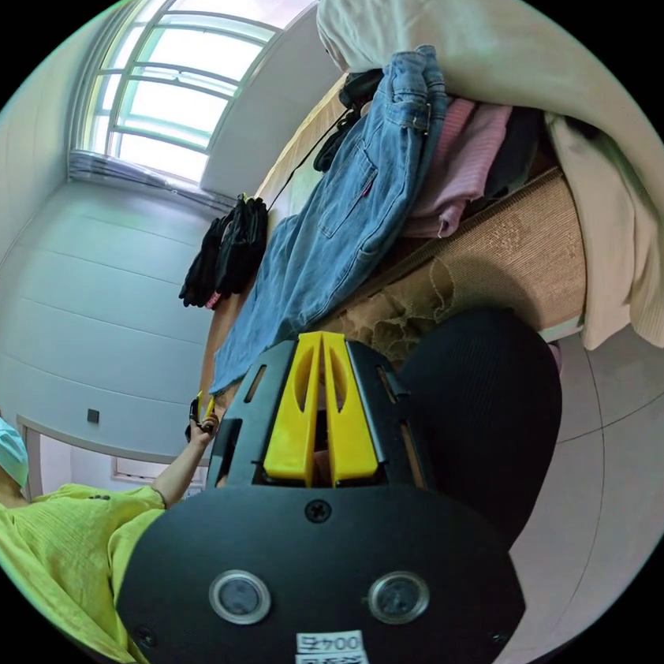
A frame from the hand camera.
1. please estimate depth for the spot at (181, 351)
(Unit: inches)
Its depth is about 74.5 inches.
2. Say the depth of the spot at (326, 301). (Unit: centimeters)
Roughly 29.3 centimeters from the viewpoint.
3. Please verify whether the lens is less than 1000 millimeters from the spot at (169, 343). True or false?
False.
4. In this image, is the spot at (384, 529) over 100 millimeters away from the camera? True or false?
False.
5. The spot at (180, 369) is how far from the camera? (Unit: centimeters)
I'd estimate 184.4 centimeters.
